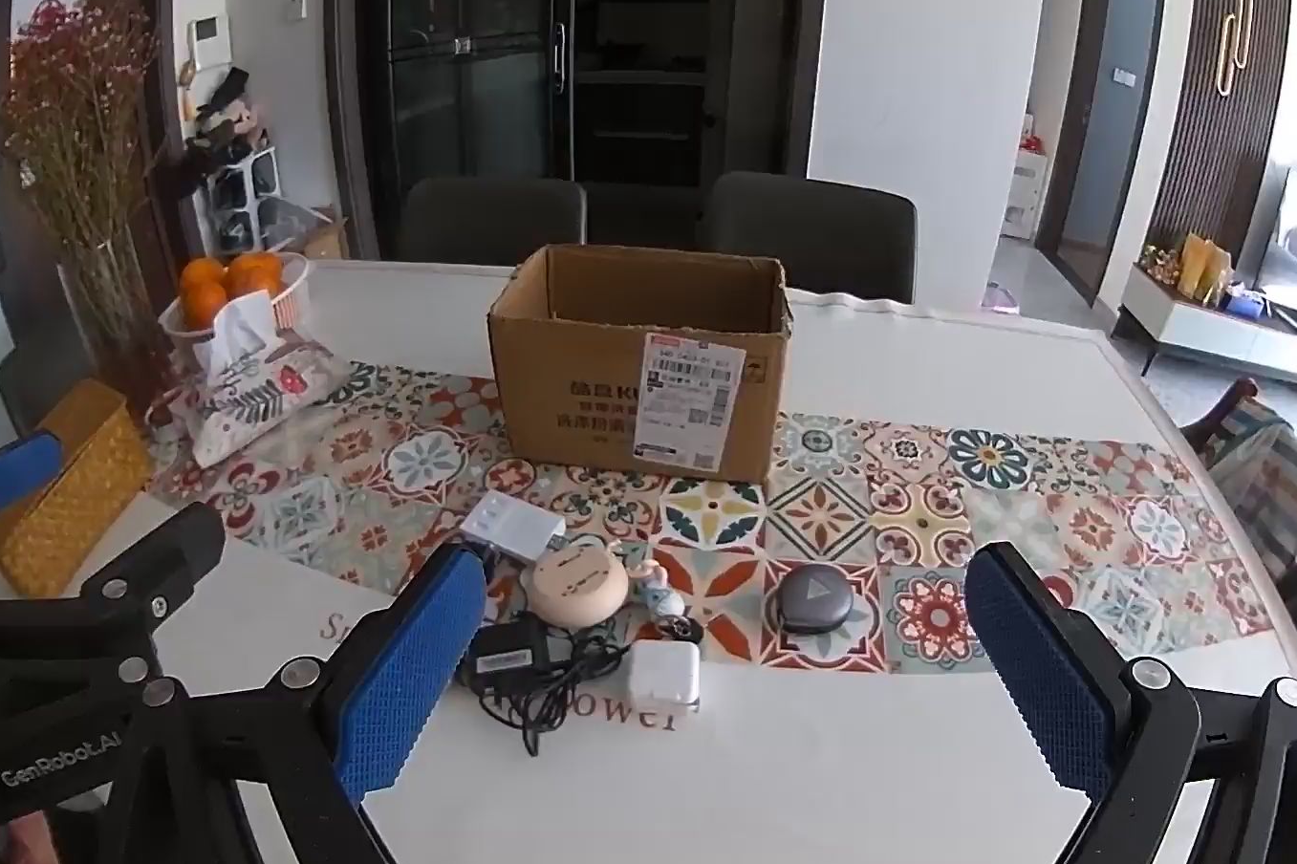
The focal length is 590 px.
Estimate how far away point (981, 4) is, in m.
1.234
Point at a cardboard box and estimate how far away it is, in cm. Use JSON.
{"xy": [612, 362], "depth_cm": 44.5}
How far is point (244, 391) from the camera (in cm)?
48.0
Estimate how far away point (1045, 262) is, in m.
3.327
